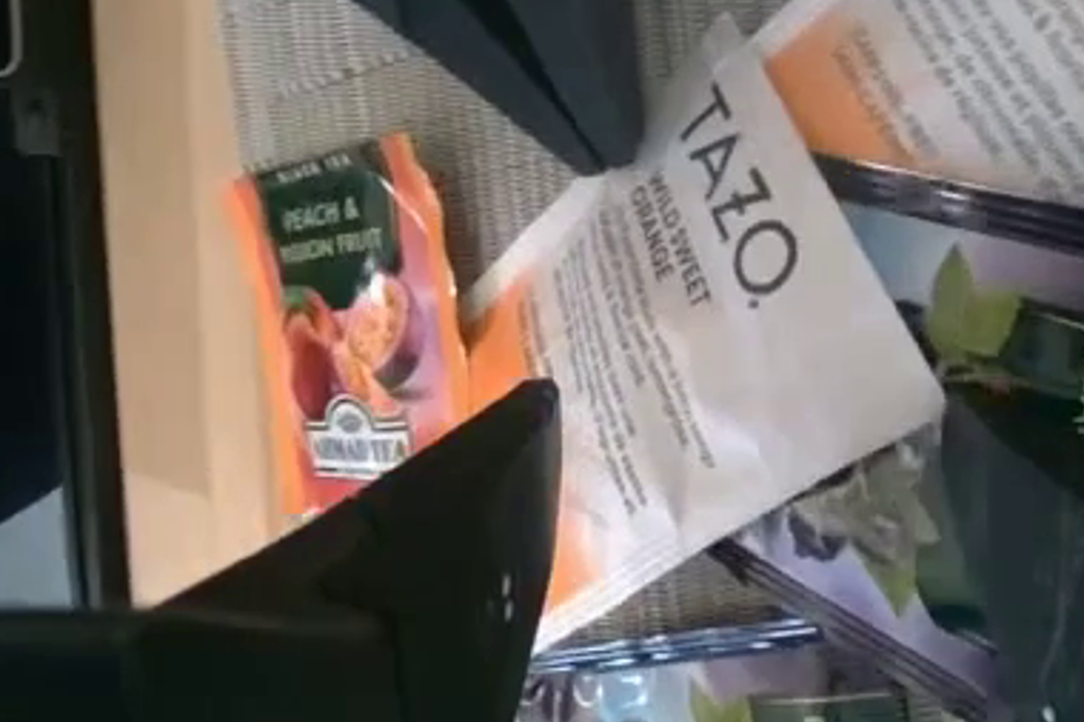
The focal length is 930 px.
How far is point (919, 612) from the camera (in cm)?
11.5
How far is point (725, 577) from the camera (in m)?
0.134
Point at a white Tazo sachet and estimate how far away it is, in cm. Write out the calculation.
Position in the image: (683, 295)
Endpoints: (560, 201), (749, 520)
Span in the image = √((749 - 560)² + (520 - 201)²) = 371 px
True span ≈ 5.5 cm
Distance from the camera = focal length · true span / span in the image = 930 · 5.5 / 371 = 13.8 cm
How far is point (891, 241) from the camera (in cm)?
11.2
